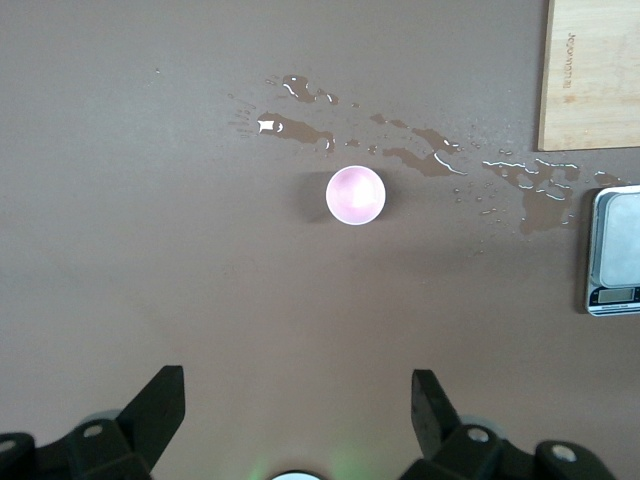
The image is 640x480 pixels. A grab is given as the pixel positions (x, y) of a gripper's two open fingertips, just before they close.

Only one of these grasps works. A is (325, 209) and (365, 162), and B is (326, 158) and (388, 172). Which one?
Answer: A

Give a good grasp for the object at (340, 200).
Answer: [[328, 211], [379, 172]]

